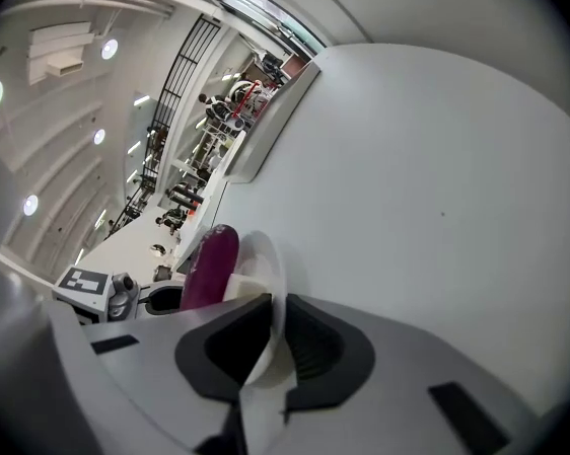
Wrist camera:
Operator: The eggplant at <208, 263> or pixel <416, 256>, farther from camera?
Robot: eggplant at <208, 263>
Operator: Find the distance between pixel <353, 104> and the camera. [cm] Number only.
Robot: 15.3
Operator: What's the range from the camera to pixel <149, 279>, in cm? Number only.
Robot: 317.3
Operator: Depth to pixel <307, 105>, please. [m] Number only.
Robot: 0.258
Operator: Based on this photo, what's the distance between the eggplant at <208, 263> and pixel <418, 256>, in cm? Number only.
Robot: 16.7
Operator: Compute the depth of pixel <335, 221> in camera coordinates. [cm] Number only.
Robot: 11.9
